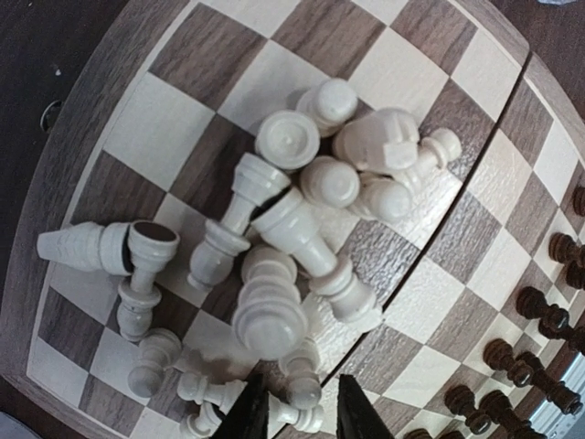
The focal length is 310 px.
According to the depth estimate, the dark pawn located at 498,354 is 0.12 meters from the camera.
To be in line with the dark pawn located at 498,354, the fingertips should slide 0.09 meters right.
